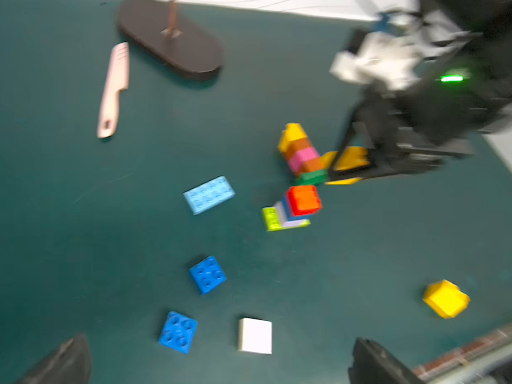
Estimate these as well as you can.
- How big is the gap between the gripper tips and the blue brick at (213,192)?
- 0.306 m
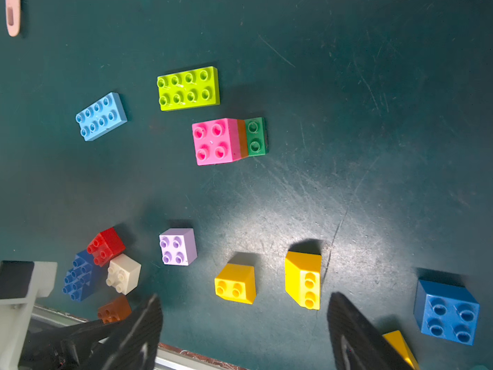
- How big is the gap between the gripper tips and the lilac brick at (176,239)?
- 0.165 m
